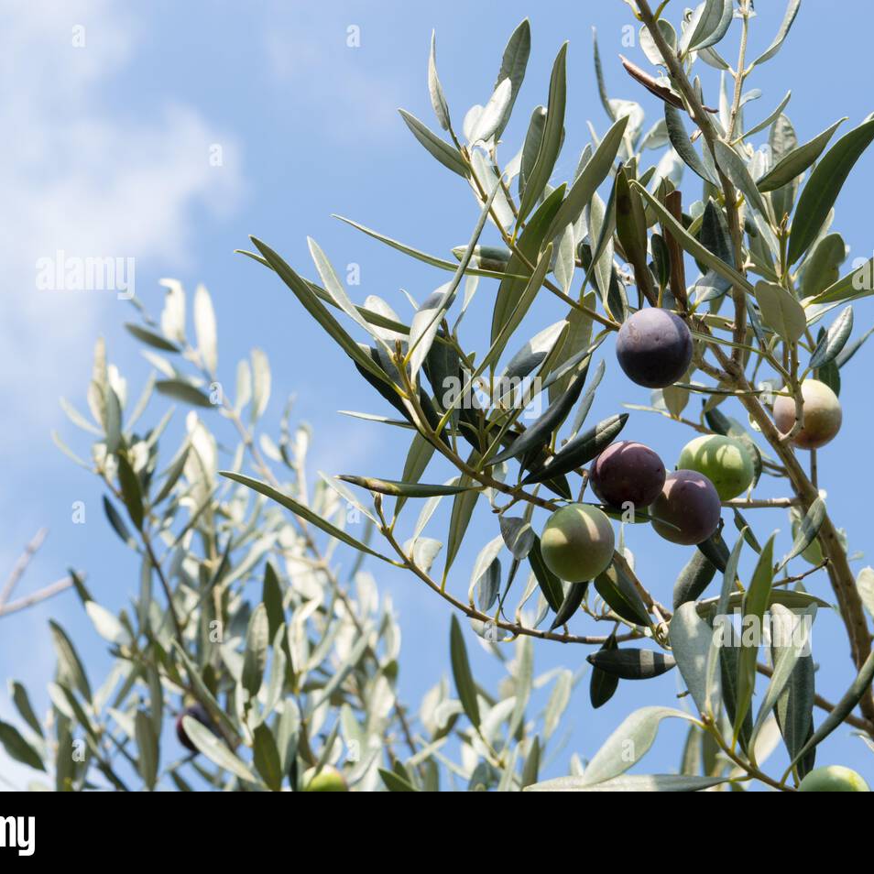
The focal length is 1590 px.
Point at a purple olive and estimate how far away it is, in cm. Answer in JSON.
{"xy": [628, 475], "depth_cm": 44.8}
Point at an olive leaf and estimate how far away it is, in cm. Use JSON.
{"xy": [854, 687], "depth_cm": 38.8}
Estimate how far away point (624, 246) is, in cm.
46.1
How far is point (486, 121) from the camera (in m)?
0.47
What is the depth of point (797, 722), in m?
0.41
